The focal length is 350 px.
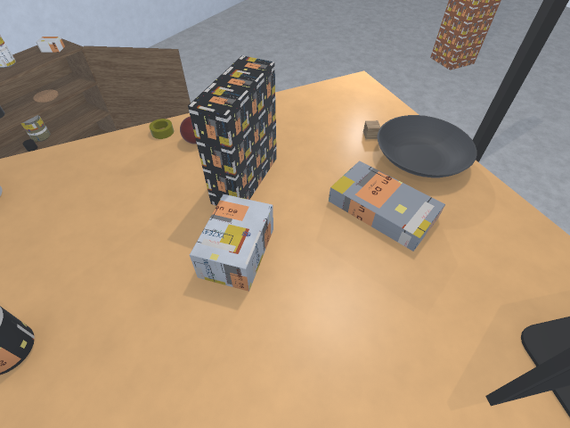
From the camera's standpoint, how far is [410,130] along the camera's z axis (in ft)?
2.452

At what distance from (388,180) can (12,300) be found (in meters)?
0.620

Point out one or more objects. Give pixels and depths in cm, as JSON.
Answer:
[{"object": "box", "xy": [237, 128], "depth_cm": 50.2}, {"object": "block", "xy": [371, 129], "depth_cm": 73.4}]

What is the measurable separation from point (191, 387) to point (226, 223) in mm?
221

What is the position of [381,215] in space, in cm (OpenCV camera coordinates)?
(15.7, 0.2, 56.3)

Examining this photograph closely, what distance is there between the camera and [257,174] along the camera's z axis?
2.083ft

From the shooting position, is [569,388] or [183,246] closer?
[569,388]

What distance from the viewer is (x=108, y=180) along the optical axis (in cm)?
66.7

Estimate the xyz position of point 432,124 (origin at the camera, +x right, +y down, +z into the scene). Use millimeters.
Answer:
(315, -191, 741)

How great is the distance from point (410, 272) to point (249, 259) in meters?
0.251

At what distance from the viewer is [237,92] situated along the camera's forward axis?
496 mm

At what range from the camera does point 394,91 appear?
2674 mm

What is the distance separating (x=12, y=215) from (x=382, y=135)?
2.326 feet

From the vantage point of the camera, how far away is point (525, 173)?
81.60 inches

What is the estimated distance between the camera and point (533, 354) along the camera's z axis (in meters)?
0.447

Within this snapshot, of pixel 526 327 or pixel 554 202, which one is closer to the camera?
pixel 526 327

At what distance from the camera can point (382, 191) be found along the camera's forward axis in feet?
1.962
